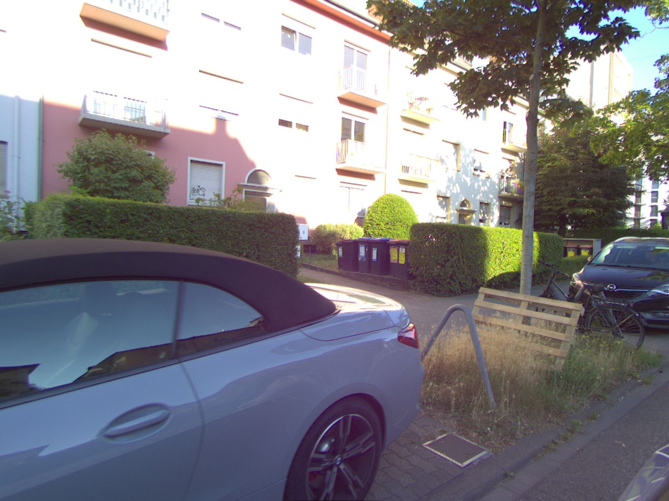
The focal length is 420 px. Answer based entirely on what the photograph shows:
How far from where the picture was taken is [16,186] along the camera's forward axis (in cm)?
1090

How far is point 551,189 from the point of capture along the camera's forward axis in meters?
26.3

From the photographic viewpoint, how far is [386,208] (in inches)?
659

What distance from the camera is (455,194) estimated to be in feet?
75.8

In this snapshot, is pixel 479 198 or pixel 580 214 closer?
pixel 479 198

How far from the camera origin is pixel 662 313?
22.0ft

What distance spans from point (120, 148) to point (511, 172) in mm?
23937

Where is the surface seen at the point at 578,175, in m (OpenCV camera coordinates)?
(14.23, -4.17, 24.03)

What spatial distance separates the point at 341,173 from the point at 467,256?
28.6 feet

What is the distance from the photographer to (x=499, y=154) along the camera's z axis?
2584 centimetres

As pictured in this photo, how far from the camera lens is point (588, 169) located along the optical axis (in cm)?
2358

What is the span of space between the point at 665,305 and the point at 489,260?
4.59 meters

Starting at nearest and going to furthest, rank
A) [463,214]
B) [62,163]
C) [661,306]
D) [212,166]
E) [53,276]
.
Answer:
[53,276]
[661,306]
[62,163]
[212,166]
[463,214]

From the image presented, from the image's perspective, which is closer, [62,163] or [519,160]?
[62,163]

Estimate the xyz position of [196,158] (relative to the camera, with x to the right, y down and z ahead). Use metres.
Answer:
(-4.62, -2.98, 13.92)

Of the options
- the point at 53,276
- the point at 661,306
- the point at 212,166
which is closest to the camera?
the point at 53,276

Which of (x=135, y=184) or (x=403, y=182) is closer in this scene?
(x=135, y=184)

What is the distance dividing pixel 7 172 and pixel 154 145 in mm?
3819

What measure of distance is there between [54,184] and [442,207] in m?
17.7

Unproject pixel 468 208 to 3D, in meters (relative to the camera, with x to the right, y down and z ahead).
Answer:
(7.70, -2.31, 23.71)

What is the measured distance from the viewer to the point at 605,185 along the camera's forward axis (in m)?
23.7

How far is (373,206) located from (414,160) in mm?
3854

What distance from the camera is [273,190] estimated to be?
51.8 feet
